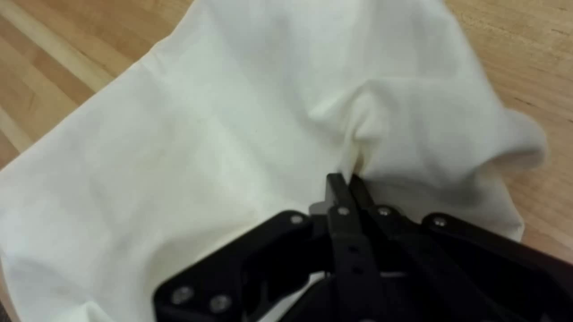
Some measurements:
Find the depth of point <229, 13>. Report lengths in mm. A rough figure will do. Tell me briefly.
About 246 mm from the camera.

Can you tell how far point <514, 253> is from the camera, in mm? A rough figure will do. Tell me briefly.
Maybe 103 mm.

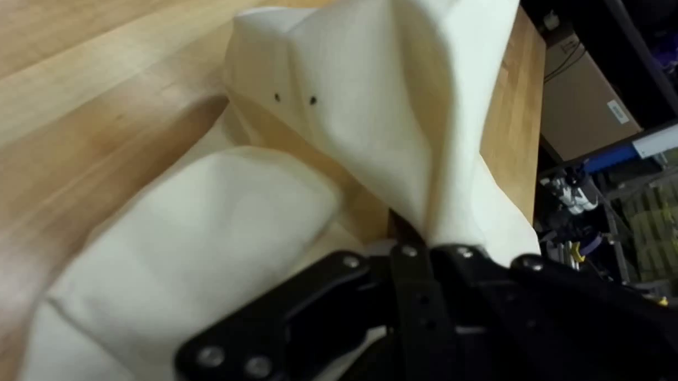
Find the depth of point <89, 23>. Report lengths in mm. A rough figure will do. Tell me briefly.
About 222 mm from the camera.

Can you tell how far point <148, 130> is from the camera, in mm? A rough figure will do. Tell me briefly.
Maybe 222 mm.

